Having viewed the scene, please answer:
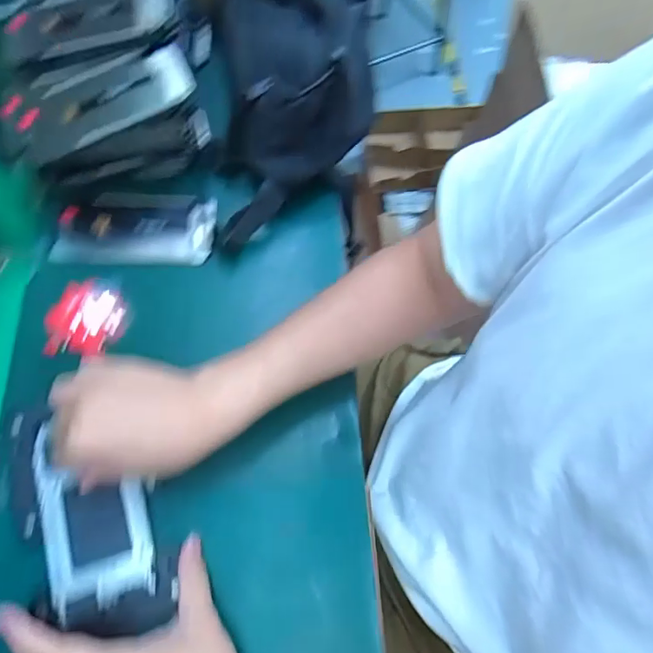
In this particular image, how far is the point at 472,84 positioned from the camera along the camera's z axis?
1803 mm

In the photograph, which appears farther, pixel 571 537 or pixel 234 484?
pixel 234 484

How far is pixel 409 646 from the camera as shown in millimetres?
490

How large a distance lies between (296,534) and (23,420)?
25.0cm

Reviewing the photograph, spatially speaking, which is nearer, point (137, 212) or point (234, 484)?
point (234, 484)

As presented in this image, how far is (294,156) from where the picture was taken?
1.592 feet

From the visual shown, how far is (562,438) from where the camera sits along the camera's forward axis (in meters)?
0.25

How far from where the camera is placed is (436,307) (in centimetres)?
42.1

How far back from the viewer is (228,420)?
1.188 feet

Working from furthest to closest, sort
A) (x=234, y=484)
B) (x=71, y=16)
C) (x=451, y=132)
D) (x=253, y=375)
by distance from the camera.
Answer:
1. (x=451, y=132)
2. (x=71, y=16)
3. (x=234, y=484)
4. (x=253, y=375)

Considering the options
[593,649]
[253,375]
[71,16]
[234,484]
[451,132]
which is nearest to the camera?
[593,649]

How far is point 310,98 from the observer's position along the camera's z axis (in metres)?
0.47

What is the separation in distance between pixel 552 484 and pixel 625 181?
0.15 m

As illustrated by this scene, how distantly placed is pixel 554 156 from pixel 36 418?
0.44 meters

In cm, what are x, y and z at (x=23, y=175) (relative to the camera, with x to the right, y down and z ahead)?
(-27.7, -13.7, 45.1)

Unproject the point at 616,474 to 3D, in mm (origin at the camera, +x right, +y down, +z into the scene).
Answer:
(126, 64, 215)

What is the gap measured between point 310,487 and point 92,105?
39.7 cm

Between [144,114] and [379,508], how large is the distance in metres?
0.43

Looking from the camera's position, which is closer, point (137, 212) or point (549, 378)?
point (549, 378)

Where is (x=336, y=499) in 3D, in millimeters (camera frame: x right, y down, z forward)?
(8, 147, 421)

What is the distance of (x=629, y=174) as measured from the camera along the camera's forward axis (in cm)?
23.3

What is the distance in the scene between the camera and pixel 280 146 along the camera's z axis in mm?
474

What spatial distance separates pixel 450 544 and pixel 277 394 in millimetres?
178
